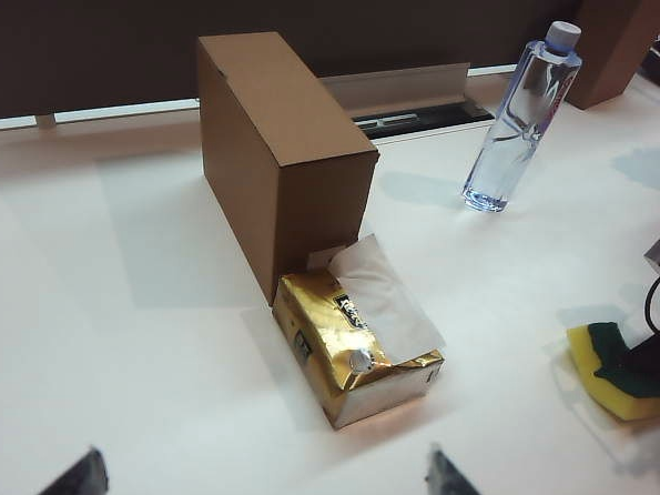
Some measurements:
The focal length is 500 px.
<question>If the gripper moves 400 mm in the direction it points, is it still short of the tissue pack at (357, 383), or not?</question>
<answer>no</answer>
<question>Looking down the gripper's axis, how far ahead of the tips is the brown cardboard box at (288, 163)? Tell me briefly.</question>
<answer>318 mm or so.</answer>
<question>Is the gripper lined up with the brown cardboard box at (288, 163) to within 20 mm?</question>
<answer>no</answer>
<question>How far left or right of the fingertips is the tissue pack at (357, 383)? Answer in a sentence.</question>
<answer>It's 41 mm to the right.</answer>
